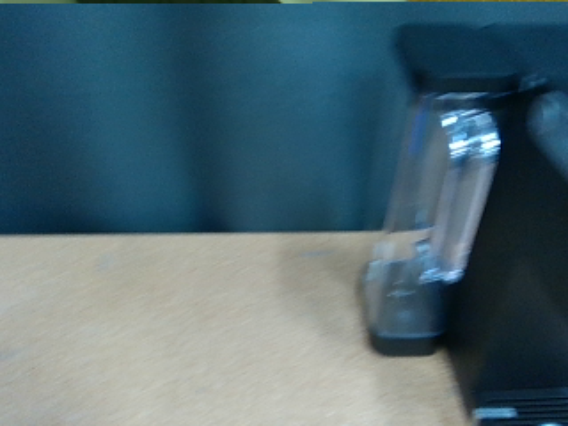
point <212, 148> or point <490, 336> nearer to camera The nearer one is point <490, 336>.
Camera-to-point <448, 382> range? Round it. I'd estimate 21 inches.
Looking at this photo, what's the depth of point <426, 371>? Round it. Close to 22 inches.
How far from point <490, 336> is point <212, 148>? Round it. About 15 inches apart.
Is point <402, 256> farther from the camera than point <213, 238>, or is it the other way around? It would be point <213, 238>.
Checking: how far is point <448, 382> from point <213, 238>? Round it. Roughly 14 inches.
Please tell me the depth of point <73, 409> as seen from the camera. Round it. 20 inches.
